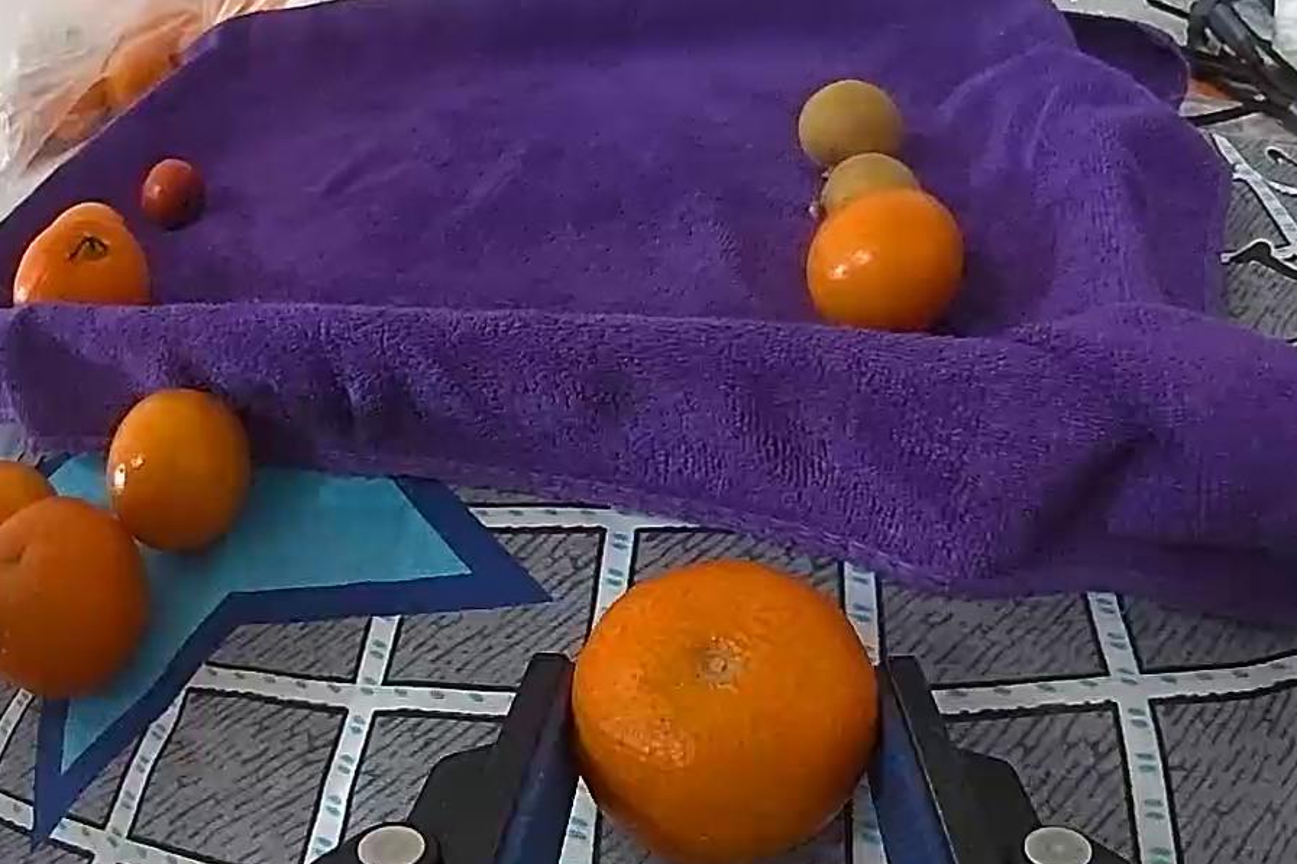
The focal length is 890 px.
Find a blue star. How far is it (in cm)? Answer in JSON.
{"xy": [330, 547], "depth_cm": 16.6}
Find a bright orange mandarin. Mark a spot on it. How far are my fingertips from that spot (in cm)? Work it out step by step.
Where the fingertips would meet: pixel (730, 699), depth ≈ 12.9 cm
Bright orange mandarin: pixel (725, 709), depth ≈ 10.0 cm
Ahead = object depth - fingertip depth = 10.0 - 12.9 = -2.9 cm
Right of the fingertips ≈ -0.1 cm
Down from the fingertips ≈ -0.7 cm
Straight-line distance = √(ahead² + right² + down²) = √((-2.9)² + (-0.1)² + (-0.7)²) = 3.0 cm
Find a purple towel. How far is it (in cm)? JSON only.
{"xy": [650, 219], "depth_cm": 22.5}
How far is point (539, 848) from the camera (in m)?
0.087
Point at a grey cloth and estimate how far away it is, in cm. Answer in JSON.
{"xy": [1213, 769], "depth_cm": 11.8}
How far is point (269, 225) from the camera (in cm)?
24.8
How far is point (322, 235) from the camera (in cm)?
24.0
